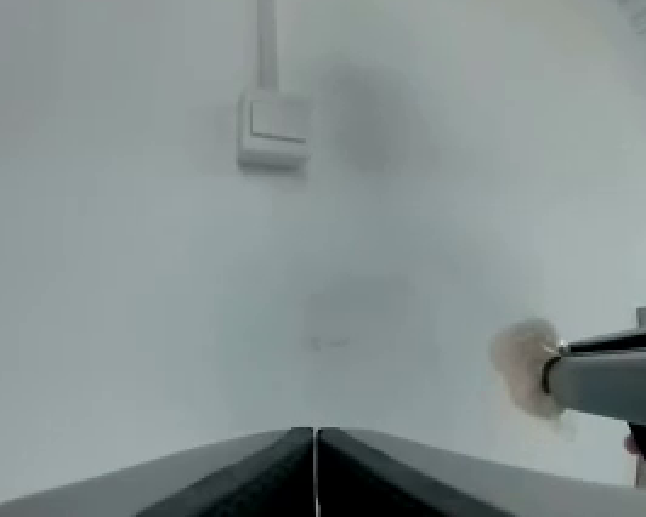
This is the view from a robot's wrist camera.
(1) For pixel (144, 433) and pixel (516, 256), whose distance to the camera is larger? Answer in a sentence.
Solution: Pixel (516, 256) is the more distant one.
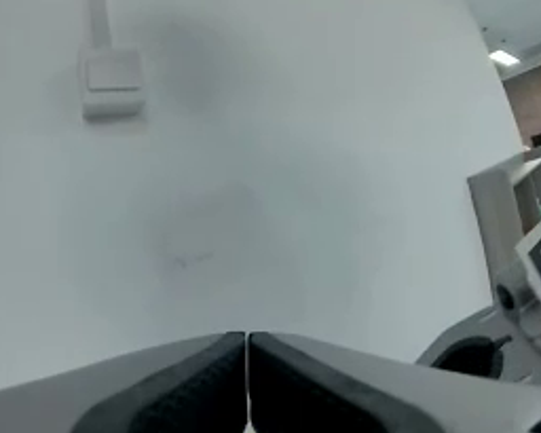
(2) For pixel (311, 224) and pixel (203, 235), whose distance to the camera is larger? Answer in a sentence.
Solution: Pixel (311, 224) is the more distant one.
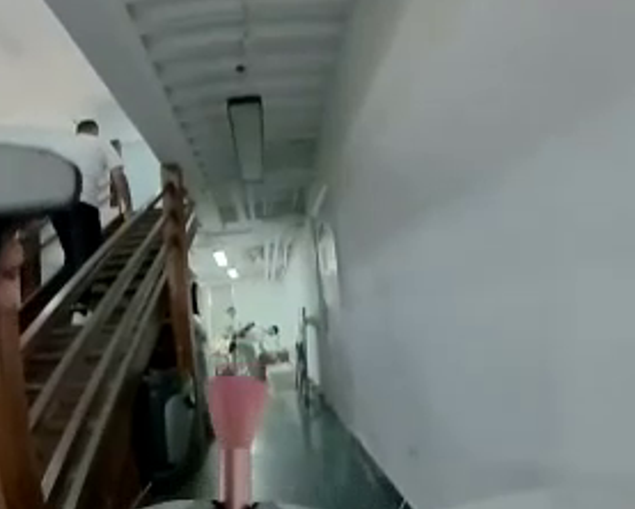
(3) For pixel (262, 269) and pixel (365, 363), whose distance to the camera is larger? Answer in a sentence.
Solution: Pixel (262, 269) is the more distant one.
